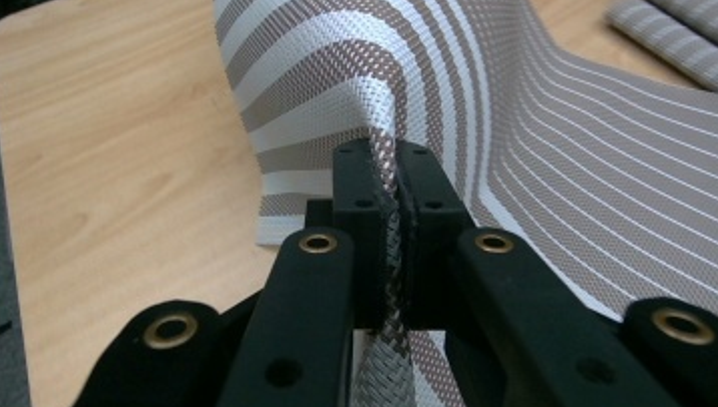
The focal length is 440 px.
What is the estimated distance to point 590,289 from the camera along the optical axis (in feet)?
0.665

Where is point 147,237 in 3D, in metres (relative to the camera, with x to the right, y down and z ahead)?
(-0.112, 0.018, 0.229)

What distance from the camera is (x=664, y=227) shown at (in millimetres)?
218

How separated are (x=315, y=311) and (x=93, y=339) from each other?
18.9 cm

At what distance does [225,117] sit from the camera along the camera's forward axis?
273 mm

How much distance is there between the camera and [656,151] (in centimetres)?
24.2

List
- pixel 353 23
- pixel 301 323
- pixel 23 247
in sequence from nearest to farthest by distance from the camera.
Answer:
pixel 301 323, pixel 353 23, pixel 23 247

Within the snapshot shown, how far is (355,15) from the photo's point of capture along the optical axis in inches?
5.00

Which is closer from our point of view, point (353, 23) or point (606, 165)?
point (353, 23)

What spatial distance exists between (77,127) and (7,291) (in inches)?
33.19

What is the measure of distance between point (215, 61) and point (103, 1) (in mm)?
138

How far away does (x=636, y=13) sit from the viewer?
0.283m

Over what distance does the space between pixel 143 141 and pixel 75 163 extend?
41 mm

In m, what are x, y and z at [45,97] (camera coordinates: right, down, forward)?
(-0.214, -0.072, 0.290)

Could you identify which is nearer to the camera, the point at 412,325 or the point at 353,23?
the point at 412,325

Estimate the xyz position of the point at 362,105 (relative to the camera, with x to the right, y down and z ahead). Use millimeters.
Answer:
(1, -27, 118)

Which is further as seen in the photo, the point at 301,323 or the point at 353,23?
the point at 353,23

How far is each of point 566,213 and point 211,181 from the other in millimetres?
192

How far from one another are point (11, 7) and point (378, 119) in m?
1.292

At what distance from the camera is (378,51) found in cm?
12.1

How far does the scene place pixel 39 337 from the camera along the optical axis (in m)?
0.204

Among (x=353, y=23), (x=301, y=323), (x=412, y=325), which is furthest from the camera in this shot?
(x=353, y=23)

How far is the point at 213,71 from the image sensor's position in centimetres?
29.8
